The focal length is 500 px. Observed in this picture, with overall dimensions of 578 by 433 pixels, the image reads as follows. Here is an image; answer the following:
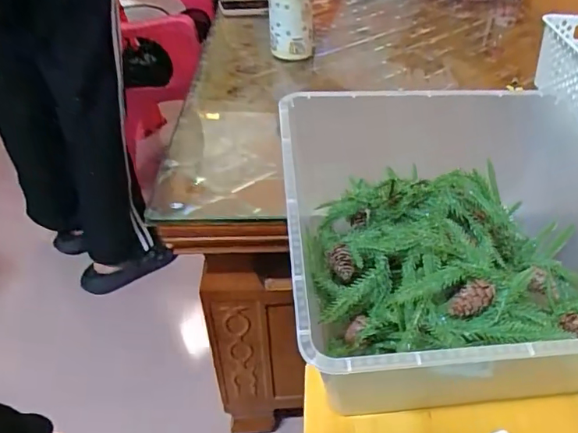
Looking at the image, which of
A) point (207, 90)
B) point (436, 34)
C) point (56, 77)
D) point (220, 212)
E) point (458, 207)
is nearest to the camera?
point (458, 207)

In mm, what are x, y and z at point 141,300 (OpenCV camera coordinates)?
(-417, 248, 1488)

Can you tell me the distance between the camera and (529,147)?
0.528 metres

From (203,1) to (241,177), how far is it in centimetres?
112.4

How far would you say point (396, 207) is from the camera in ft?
1.500

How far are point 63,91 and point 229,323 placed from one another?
0.812 m

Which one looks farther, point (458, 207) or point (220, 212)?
point (220, 212)

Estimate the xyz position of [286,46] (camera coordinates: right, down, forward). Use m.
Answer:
(0.001, -0.317, 0.990)

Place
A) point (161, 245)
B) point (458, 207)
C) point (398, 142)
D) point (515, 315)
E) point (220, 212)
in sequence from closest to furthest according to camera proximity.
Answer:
point (515, 315)
point (458, 207)
point (398, 142)
point (220, 212)
point (161, 245)

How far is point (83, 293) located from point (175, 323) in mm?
263

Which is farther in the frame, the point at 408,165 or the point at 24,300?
the point at 24,300

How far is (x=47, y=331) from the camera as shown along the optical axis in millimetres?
1499

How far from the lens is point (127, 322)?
150.6 cm

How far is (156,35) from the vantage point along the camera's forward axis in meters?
1.419

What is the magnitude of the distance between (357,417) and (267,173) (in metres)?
0.347

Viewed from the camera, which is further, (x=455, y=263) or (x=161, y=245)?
(x=161, y=245)

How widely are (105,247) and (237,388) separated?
73.0 centimetres

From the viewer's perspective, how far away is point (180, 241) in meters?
0.624

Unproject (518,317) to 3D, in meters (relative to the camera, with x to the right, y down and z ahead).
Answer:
(0.178, 0.078, 0.360)

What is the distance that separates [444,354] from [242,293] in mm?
437

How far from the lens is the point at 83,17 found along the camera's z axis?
3.765 ft

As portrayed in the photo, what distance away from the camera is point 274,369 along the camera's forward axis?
792 millimetres

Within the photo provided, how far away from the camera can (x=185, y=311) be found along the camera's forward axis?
1491 millimetres
